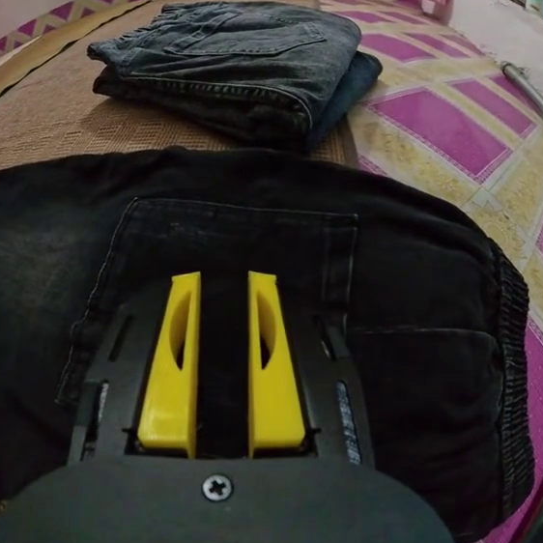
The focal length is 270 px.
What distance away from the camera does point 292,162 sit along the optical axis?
233 millimetres

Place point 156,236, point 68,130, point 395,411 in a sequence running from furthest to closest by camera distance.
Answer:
point 68,130
point 156,236
point 395,411

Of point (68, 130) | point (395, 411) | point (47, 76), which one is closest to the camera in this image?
point (395, 411)

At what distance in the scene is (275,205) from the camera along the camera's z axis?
22.2 centimetres

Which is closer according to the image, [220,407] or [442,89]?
[220,407]

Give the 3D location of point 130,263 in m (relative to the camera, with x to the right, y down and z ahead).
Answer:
(-0.112, -0.007, 0.199)

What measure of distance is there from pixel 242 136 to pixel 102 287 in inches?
8.06

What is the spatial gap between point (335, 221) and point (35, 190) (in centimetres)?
34.8

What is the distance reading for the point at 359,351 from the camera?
0.166 meters

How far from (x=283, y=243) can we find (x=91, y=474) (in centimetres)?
18.4

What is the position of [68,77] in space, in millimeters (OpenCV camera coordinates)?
(-495, -509, 465)

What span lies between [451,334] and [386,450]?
3.45 inches

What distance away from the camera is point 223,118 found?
27.0 cm

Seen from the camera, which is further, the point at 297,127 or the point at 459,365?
the point at 297,127

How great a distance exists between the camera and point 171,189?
0.756ft

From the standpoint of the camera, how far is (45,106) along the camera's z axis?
1.286 feet

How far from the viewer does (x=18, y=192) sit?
249mm

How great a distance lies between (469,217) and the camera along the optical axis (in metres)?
0.216

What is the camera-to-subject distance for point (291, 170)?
0.232 metres

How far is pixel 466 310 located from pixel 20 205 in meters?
0.467

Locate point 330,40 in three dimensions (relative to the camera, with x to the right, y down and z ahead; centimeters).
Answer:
(9.2, -30.6, 28.9)

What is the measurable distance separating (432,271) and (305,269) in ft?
0.321
